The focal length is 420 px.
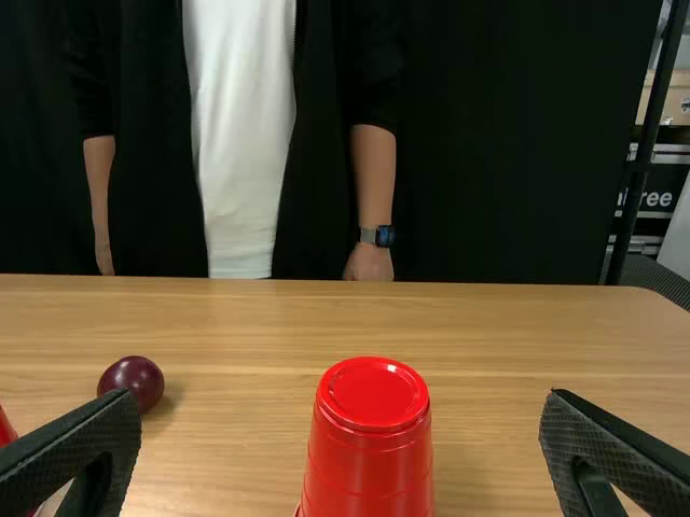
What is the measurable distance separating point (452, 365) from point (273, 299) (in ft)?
0.859

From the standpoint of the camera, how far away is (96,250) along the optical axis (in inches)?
28.30

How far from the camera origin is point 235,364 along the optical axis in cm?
44.4

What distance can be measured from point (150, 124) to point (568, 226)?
2.570 ft

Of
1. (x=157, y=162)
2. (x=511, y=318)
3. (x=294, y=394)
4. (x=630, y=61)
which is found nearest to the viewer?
(x=294, y=394)

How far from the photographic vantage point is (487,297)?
1.974 ft

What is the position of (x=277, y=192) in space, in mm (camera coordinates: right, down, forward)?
(-94, -106, 652)

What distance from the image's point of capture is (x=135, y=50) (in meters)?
0.573

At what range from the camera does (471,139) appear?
2.503ft

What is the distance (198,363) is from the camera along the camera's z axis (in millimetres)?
445

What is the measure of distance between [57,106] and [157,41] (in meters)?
0.243

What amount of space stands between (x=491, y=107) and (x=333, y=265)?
0.406 m

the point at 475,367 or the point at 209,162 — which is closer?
the point at 475,367

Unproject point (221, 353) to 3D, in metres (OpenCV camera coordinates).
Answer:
(-0.129, 0.104, 0.464)

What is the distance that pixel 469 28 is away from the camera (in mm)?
710

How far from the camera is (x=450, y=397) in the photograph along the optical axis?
39.8 cm

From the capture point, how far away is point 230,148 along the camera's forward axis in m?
0.621

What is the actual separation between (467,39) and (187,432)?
729 millimetres

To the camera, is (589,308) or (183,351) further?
(589,308)

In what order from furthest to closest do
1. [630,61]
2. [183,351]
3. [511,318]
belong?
[630,61]
[511,318]
[183,351]

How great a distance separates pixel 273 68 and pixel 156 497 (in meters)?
0.534

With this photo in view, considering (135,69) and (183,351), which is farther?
(135,69)

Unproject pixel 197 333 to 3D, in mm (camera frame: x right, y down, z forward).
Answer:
(-169, 88, 503)
